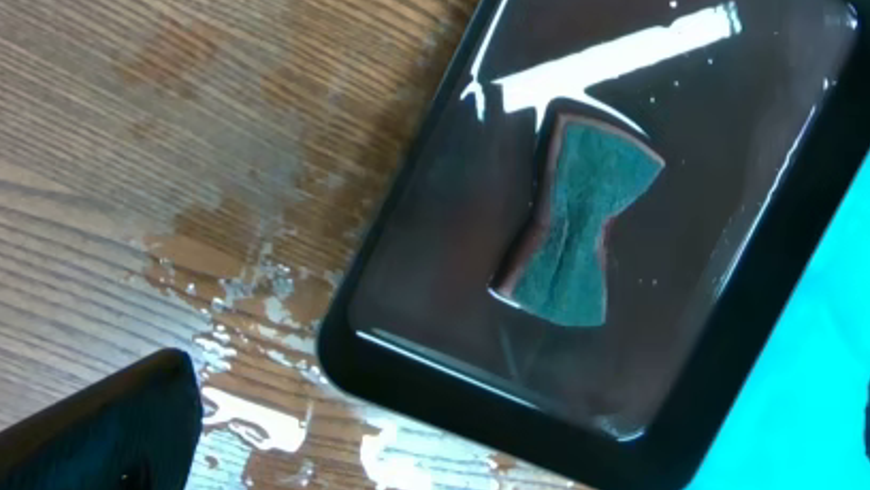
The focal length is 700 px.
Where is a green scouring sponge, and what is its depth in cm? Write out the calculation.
Position in the image: (602, 171)
Edges: (542, 318), (615, 129)
Span in pixels = sqrt((615 - 542)^2 + (318 - 129)^2) = 203 px
Real span ≈ 9.5 cm
Depth = focal length * real span / span in pixels = 700 * 9.5 / 203 = 32.8 cm
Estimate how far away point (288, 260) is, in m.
0.321
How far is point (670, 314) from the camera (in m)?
0.351
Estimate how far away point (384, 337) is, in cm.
33.2
